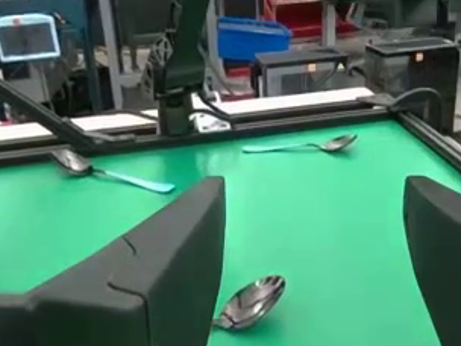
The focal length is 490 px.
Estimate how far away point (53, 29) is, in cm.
250.0
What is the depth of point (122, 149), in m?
0.747
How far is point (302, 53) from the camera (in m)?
2.617
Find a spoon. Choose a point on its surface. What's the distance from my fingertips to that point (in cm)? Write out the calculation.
Where the fingertips would meet: pixel (317, 192), depth ≈ 10.9 cm
Spoon: pixel (252, 302), depth ≈ 41.4 cm
Forward = object depth - fingertip depth = 41.4 - 10.9 = 30.5 cm
Right of the fingertips ≈ -2.5 cm
Down from the fingertips ≈ 14.5 cm
Total distance = sqrt(forward^2 + right^2 + down^2) = sqrt(30.5^2 + (-2.5)^2 + 14.5^2) = 33.9 cm
